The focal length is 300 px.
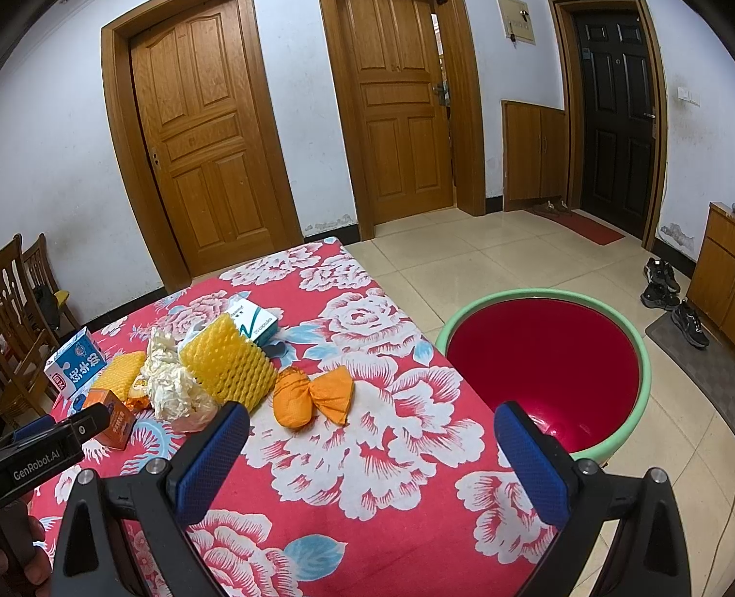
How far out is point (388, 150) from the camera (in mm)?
1892

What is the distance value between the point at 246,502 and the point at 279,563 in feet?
0.17

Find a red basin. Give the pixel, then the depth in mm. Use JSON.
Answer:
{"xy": [549, 365], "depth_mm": 381}

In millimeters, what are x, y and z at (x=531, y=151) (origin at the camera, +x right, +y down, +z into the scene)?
(1261, -1168, 1862)

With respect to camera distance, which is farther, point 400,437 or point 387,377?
point 387,377

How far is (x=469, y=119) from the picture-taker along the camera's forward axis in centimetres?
170.3

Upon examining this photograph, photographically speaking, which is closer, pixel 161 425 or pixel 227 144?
pixel 161 425

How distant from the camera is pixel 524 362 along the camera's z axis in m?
0.40

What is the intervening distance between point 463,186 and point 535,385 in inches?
78.59

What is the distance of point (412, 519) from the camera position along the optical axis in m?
0.14

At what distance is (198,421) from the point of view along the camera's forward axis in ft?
0.66

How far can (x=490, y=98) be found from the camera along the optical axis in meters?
1.61

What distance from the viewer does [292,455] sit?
19.1cm

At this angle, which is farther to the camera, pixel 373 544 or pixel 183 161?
pixel 183 161

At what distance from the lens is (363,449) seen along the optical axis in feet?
0.62

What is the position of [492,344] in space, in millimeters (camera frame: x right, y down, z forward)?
(173, 62, 386)

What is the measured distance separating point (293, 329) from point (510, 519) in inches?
10.80

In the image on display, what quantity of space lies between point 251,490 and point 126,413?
180mm
